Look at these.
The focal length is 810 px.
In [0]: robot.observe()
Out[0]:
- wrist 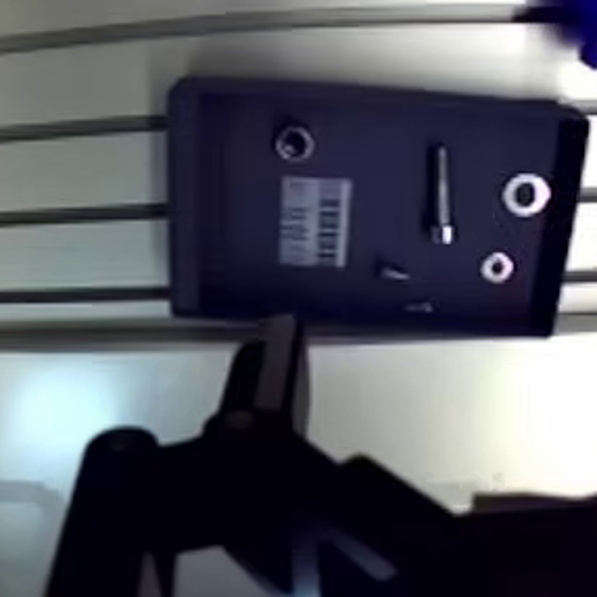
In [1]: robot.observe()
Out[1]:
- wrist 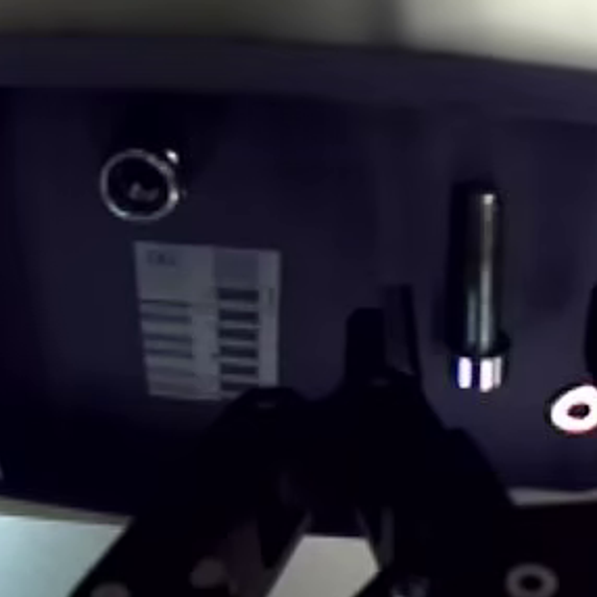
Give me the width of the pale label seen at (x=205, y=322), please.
3.6 cm.
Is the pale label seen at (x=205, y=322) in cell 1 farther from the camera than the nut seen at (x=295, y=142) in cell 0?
Nope.
